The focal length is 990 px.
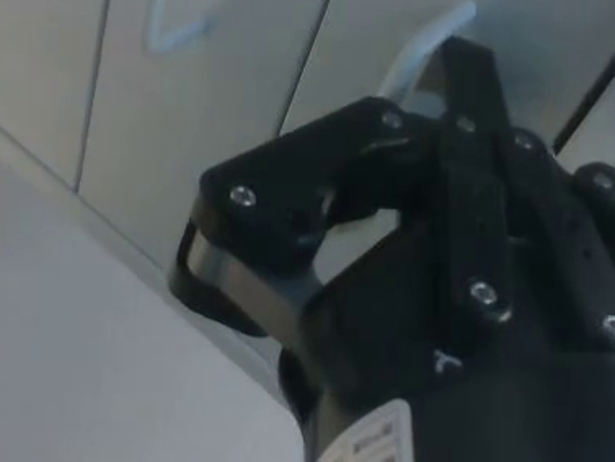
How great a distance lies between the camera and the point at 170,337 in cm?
132.0

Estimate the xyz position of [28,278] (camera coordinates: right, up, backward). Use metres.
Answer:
(-0.372, -0.063, -1.333)

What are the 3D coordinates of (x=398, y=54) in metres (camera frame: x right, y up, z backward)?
(0.026, 0.049, -0.277)

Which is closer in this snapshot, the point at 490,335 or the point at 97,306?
the point at 490,335

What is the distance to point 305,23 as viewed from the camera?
0.964ft

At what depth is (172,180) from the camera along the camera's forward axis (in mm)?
377

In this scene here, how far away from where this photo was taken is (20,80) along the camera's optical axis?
0.406 meters

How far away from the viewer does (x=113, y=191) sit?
40.5cm

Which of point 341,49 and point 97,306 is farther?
point 97,306

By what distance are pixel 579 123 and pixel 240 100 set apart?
0.121 meters

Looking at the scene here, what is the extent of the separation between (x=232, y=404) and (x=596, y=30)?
1103 mm

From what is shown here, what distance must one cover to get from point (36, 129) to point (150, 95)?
8.3 cm

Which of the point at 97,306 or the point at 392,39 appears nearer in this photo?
the point at 392,39

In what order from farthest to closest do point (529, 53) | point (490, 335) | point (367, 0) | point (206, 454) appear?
point (206, 454) > point (367, 0) > point (529, 53) > point (490, 335)

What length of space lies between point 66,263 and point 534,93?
1157 mm

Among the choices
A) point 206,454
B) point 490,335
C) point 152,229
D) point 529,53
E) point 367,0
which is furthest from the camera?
point 206,454

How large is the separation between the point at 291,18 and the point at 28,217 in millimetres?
1137

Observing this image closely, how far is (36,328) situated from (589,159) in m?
1.146

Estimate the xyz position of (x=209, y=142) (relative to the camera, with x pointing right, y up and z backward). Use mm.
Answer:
(-35, 31, -351)

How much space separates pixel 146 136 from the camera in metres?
0.372

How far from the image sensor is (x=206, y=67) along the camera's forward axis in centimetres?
33.1

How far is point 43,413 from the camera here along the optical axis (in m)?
1.267

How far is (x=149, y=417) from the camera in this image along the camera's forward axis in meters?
1.276
